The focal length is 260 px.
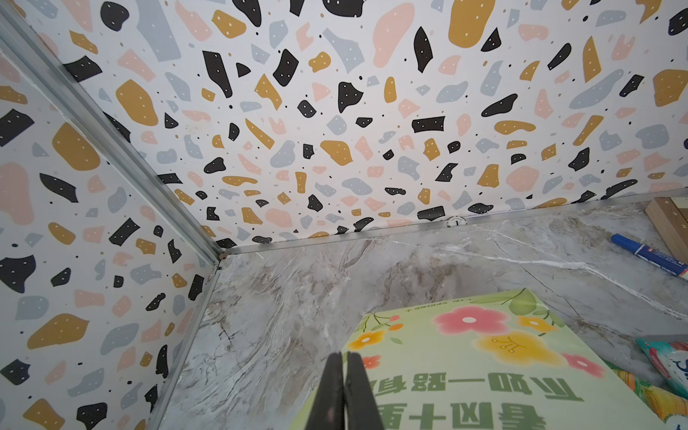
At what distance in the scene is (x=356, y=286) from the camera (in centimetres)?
47.7

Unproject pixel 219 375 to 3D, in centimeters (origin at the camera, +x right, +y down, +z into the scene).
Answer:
(-20.7, 25.1, 42.4)

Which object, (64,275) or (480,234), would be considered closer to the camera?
(64,275)

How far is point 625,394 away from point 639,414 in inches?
0.57

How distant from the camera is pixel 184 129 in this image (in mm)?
440

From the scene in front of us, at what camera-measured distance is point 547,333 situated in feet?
0.661

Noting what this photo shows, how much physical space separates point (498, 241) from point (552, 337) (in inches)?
12.18

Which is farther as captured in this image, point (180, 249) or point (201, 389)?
point (180, 249)

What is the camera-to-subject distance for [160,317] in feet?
1.652

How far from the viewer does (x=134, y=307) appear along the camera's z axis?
0.460m

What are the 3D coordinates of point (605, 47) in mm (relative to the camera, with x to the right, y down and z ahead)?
(350, -210, 343)

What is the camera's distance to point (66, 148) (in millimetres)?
394

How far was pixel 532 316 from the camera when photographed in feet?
0.758

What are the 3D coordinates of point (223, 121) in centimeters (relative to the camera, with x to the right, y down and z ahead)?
(-19.8, -14.3, 42.9)

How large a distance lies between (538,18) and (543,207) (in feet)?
1.115

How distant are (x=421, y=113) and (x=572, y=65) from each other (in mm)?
209

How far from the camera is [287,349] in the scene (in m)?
0.427

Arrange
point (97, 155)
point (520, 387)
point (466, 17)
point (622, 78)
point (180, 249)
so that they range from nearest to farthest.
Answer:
point (520, 387), point (466, 17), point (622, 78), point (97, 155), point (180, 249)

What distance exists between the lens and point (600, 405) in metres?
0.132

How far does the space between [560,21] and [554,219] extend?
30.9 cm

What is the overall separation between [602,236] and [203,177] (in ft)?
2.398

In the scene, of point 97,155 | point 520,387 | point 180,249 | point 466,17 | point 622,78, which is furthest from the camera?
point 180,249

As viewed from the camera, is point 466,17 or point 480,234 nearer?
point 466,17
